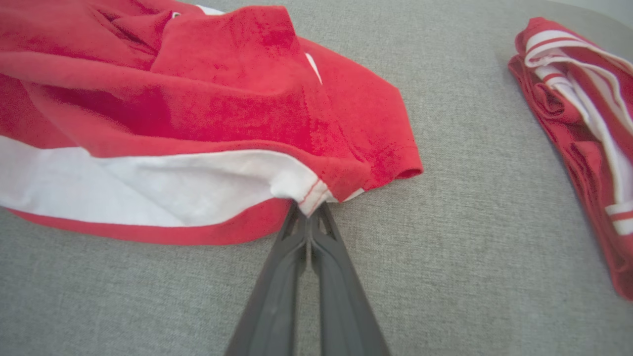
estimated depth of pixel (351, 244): 124 millimeters.
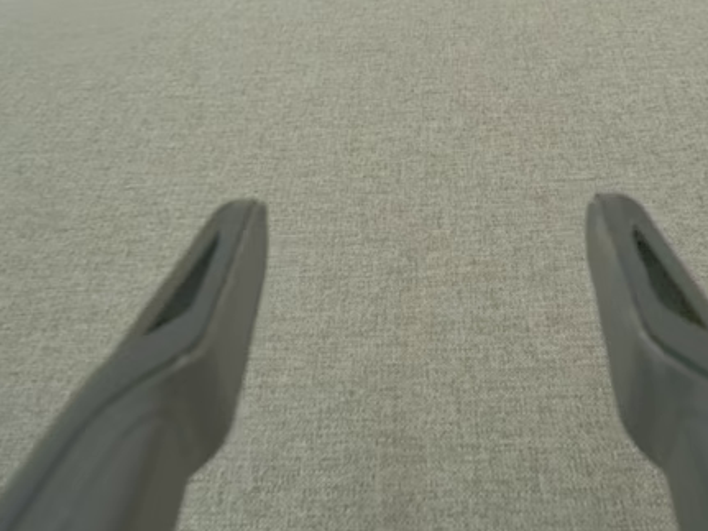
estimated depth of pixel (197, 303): 93 millimeters.
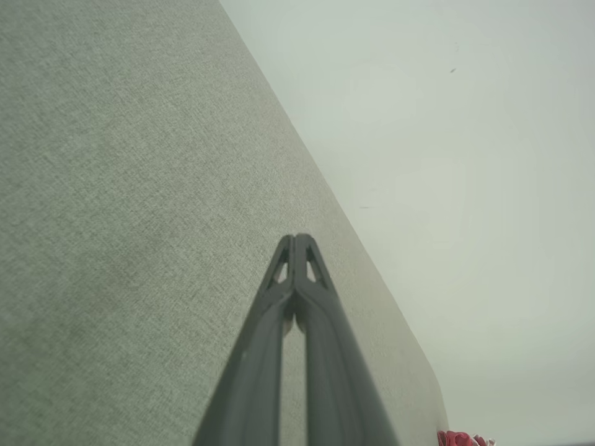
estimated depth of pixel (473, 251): 702 millimeters.
